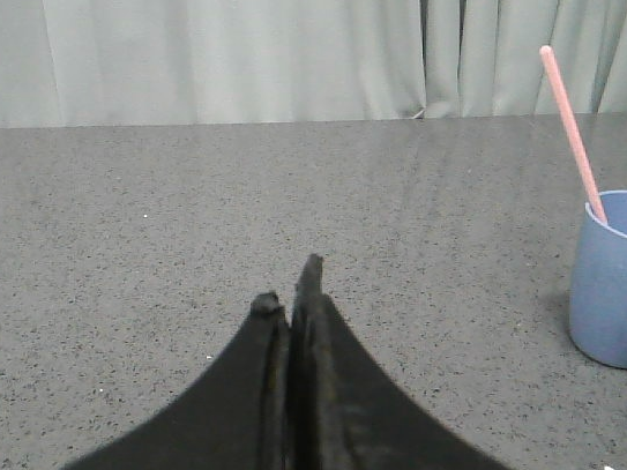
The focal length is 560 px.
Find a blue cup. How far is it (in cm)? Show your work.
Pixel: (619, 271)
Edge pixels: (618, 191), (618, 366)
Span in pixels = 366 - 191 = 175 px
True span ~ 12.0 cm
Distance = focal length * true span / span in pixels = 560 * 12.0 / 175 = 38.4 cm
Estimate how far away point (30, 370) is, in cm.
38.4
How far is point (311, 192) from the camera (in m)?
0.630
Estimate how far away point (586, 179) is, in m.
0.374
